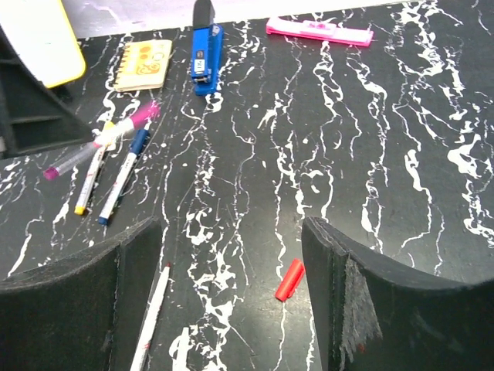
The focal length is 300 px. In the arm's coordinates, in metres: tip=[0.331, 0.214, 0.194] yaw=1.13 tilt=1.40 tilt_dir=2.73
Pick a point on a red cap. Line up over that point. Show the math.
Red cap: pixel (296, 272)
Spot straight below the gripper: (273, 292)
Gap right in the picture ≈ 0.024 m
Gap up in the picture ≈ 0.015 m
Picture right, in the arm's axes = (cos(yaw), sin(yaw)) = (cos(1.13), sin(1.13)) = (0.427, 0.904)
Picture up, in the arm's axes = (-sin(yaw), cos(yaw)) = (-0.904, 0.427)
Move = gap right * picture right + gap up * picture up = 0.024 * (0.427, 0.904) + 0.015 * (-0.904, 0.427) = (-0.003, 0.028) m
New position = tip + move = (0.331, 0.214) + (-0.003, 0.028) = (0.328, 0.242) m
Length of the move = sqrt((-0.003)^2 + 0.028^2) = 0.028 m
Lined up already (within 0.02 m)? 0.028 >= 0.02, so no
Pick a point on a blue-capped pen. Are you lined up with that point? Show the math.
Blue-capped pen: pixel (137, 143)
Spot straight below the gripper: (273, 292)
Gap right in the picture ≈ -0.169 m
Gap up in the picture ≈ 0.197 m
Picture right, in the arm's axes = (cos(yaw), sin(yaw)) = (cos(1.13), sin(1.13)) = (0.427, 0.904)
Picture up, in the arm's axes = (-sin(yaw), cos(yaw)) = (-0.904, 0.427)
Move = gap right * picture right + gap up * picture up = -0.169 * (0.427, 0.904) + 0.197 * (-0.904, 0.427) = (-0.250, -0.069) m
New position = tip + move = (0.331, 0.214) + (-0.250, -0.069) = (0.081, 0.145) m
Length of the move = sqrt((-0.250)^2 + (-0.069)^2) = 0.259 m
Lined up (within 0.02 m)? 0.259 >= 0.02, so no
